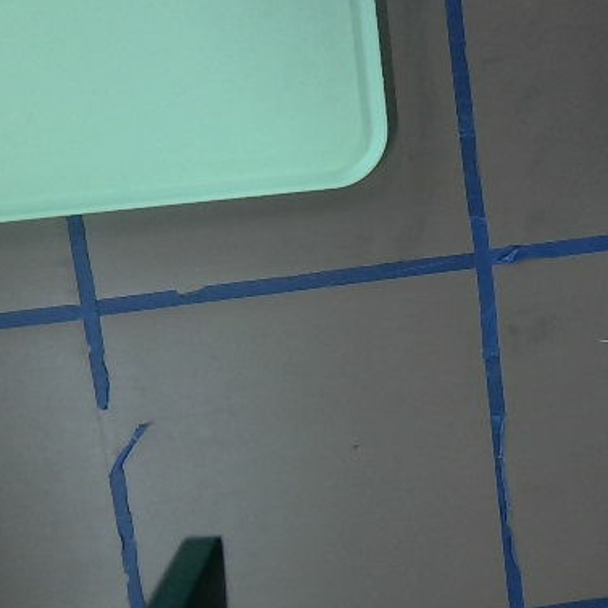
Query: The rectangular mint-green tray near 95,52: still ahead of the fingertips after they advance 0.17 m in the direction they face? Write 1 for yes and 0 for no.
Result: 1
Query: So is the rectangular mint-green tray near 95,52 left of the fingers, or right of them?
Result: Left, that's it.
